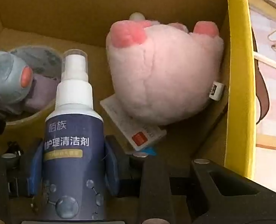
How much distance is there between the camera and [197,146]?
219 mm

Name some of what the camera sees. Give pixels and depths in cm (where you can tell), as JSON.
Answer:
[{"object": "grey-blue gadget", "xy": [6, 79], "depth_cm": 18.8}, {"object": "tape roll", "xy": [36, 60]}, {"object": "pink plush toy", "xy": [164, 71], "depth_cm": 17.2}, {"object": "dark blue spray bottle", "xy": [74, 151], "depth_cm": 11.9}]

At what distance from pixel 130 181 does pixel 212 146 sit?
91mm

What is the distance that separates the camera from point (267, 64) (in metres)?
0.29

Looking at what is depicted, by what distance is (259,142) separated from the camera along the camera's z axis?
247 mm

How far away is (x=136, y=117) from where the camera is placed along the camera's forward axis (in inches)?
7.52

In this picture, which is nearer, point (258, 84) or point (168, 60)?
point (168, 60)

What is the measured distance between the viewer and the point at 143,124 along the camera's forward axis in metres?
0.23

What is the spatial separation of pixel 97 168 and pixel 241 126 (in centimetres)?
6.8

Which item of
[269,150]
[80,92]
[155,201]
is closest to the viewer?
[155,201]

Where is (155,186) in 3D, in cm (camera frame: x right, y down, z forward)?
(0.6, 2.1, 8.0)

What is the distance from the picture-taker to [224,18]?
21.4 centimetres

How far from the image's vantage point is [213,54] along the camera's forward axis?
183mm

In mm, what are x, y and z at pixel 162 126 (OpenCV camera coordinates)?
(20, 12, 228)

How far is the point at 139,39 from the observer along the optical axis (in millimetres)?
167

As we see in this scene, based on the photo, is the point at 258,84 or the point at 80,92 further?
the point at 258,84

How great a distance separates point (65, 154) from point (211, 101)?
112mm
